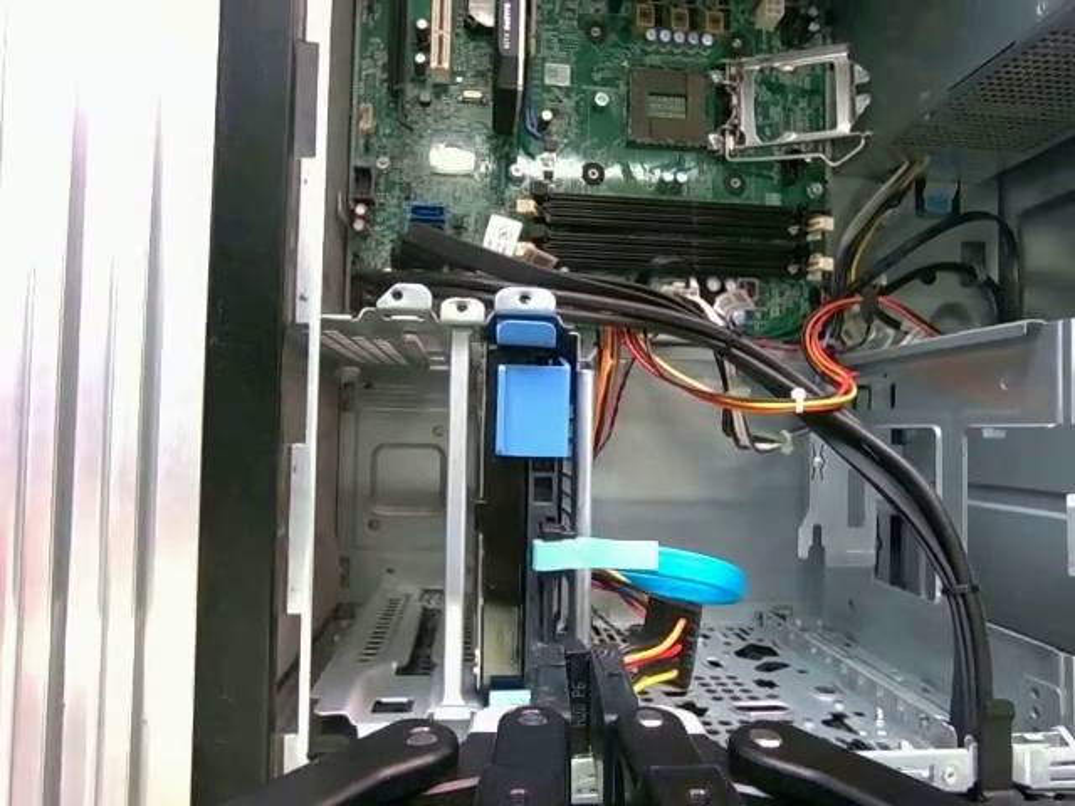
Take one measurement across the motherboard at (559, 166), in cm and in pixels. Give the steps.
Physical size ≈ 24.3 cm
Edges: (353, 166), (828, 166)
Size in pixels = 828 - 353 = 475 px
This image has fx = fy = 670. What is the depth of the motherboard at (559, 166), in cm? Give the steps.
Distance = focal length × physical size / size in pixels = 670 × 24.3 / 475 = 34.3 cm
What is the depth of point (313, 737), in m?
0.171
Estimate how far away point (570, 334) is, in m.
0.202
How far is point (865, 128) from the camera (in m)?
0.326
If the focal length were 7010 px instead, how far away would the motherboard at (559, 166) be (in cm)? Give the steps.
Distance = focal length × physical size / size in pixels = 7010 × 24.3 / 475 = 358.6 cm
